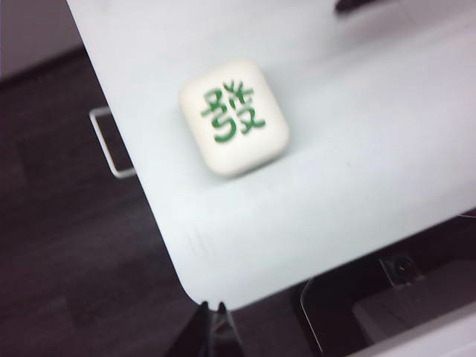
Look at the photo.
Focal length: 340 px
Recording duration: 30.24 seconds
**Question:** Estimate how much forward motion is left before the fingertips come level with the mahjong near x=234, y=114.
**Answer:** around 22.8 centimeters

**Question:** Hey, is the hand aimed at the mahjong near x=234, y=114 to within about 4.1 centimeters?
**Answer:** yes

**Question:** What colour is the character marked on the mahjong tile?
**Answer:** The character on the tile is green.

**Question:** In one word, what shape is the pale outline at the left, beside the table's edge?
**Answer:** Rectangle

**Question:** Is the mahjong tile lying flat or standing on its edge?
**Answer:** Lying flat

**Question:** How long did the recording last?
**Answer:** The recording lasted 30.24 seconds.

